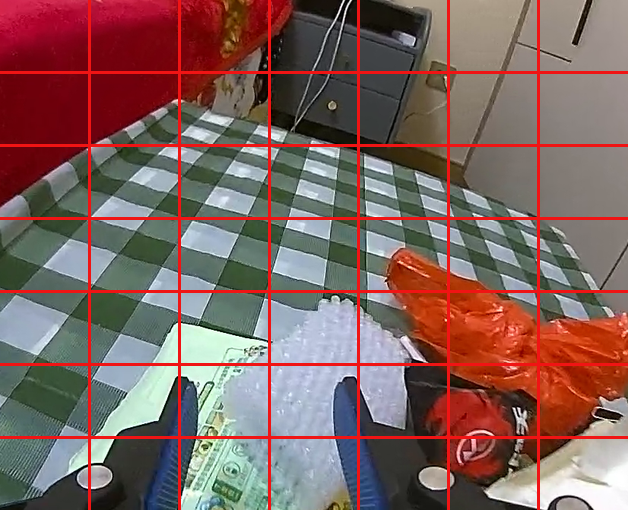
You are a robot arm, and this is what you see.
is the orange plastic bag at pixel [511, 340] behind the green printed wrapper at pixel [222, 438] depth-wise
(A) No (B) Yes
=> (B)
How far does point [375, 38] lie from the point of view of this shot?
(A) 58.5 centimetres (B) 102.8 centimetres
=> (B)
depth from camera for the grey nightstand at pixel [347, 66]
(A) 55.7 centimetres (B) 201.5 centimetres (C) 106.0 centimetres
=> (C)
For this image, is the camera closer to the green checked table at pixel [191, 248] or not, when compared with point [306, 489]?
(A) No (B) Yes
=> (A)
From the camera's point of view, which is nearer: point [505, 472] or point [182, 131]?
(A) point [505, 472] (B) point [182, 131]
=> (A)
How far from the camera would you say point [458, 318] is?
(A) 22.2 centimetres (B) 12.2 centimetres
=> (A)
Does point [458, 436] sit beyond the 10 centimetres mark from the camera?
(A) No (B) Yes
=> (B)
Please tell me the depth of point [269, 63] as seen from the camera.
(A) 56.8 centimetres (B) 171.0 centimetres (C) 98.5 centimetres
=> (C)
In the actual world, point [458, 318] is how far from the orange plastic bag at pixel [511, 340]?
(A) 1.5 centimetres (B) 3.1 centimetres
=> (B)
